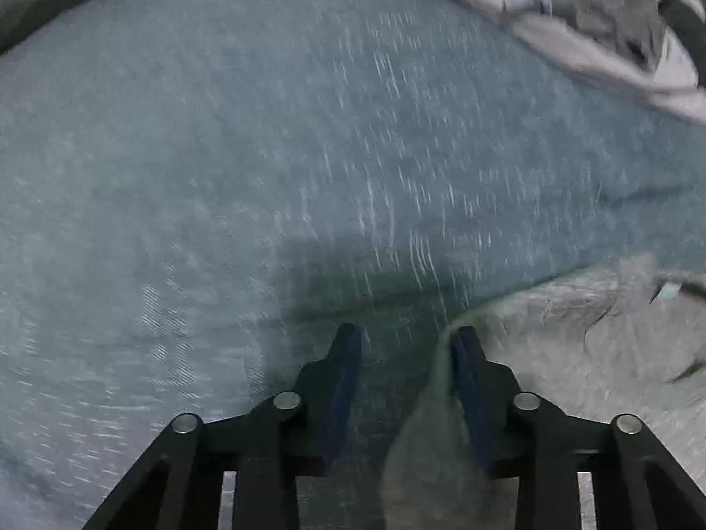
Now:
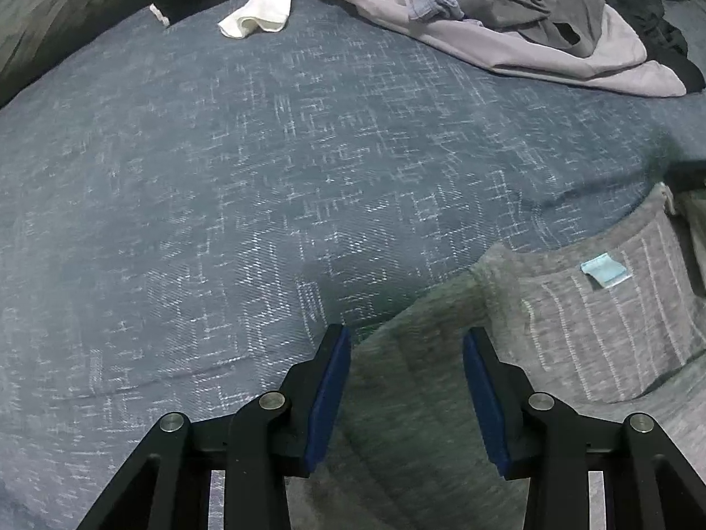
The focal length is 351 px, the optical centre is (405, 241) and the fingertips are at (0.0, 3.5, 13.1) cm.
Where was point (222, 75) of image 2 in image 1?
[315, 21]
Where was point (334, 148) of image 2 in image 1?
[438, 112]
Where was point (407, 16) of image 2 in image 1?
[500, 3]
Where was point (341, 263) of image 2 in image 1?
[454, 222]
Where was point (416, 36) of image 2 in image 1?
[504, 24]
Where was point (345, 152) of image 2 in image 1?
[449, 117]
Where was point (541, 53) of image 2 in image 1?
[613, 63]
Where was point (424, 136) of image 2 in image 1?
[518, 117]
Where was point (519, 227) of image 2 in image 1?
[596, 215]
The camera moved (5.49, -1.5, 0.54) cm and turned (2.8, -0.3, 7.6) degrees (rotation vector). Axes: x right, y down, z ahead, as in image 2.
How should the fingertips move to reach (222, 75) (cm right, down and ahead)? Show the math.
Match in image 1: (315, 21)
Lens distortion: too large to triangulate
Estimated depth ≈ 22.9 cm
Right of the camera ≈ -14.6 cm
Down from the camera ≈ -13.2 cm
From the fingertips = (right, down, depth) − fingertips = (-14.6, -13.2, 22.9) − (0.0, 3.5, 13.1) = (-14.6, -16.7, 9.8) cm
Would the fingertips close on that exact spot? no
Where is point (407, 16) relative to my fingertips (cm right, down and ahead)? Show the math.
Match in image 1: (500, 3)
Lens distortion: too large to triangulate
Estimated depth ≈ 24.9 cm
Right of the camera ≈ 0.1 cm
Down from the camera ≈ -18.7 cm
From the fingertips = (right, down, depth) − fingertips = (0.1, -18.7, 24.9) − (0.0, 3.5, 13.1) = (0.1, -22.2, 11.8) cm
Would the fingertips close on that exact spot? no
